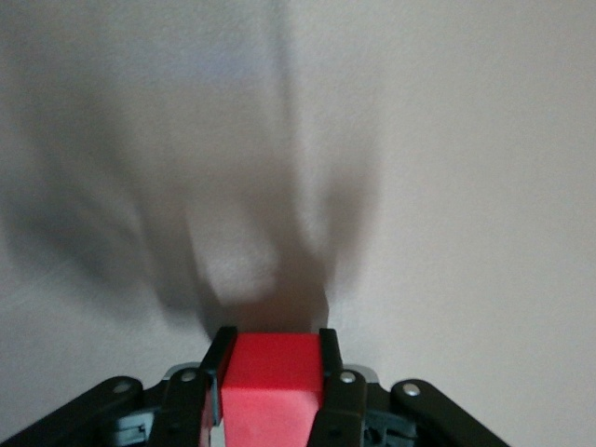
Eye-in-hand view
Along the viewing direction, how far away is the red cube seen at [271, 383]? [cm] Reply in plain English.
=> Roughly 11.9cm from the viewpoint.
In three-dimensional space, how far apart are the surface at [345, 46] and the red cube seen at [271, 383]? [cm] Reply in plain English.
=> I'd say 11.5cm.
If you stretched a string from the surface at [355, 221] straight to the surface at [541, 127], how long would it be? [cm] Reply in plain English.
=> That's roughly 8.0cm.
Which one is closer up, the surface at [48, 423] or the surface at [541, 127]? Reply in plain English.
=> Pretty sure it's the surface at [48, 423].
What is the distance between the surface at [233, 391] and the surface at [167, 46], measured point to point? [cm] Reply in plain English.
=> It's about 11.2cm.
how about the surface at [167, 46], is it farther than 7cm from the camera
=> yes
Please identify which of the surface at [345, 46] and the surface at [355, 221] is nearest the camera. Reply in plain English.
=> Looks like the surface at [345, 46].
Between the surface at [48, 423] and the surface at [453, 34], how far is it? [cm] Reply in plain English.
=> Close to 16.9cm.
